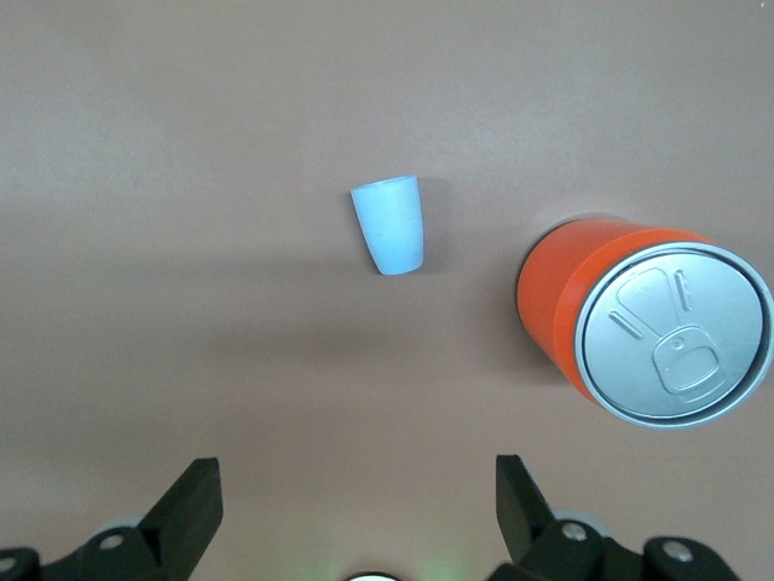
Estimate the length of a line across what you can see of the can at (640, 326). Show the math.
True size ≈ 16.3 cm
Endpoints: (597, 402), (693, 234)
Size in the image = √((693 - 597)² + (402 - 234)²) = 193 px
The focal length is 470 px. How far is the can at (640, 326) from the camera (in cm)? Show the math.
Depth = focal length × true size / size in the image = 470 × 16.3 / 193 = 39.7 cm
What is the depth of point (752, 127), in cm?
52.9
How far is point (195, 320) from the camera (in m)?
0.622
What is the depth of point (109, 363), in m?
0.643
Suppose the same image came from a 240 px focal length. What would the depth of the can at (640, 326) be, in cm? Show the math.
Depth = focal length × true size / size in the image = 240 × 16.3 / 193 = 20.3 cm
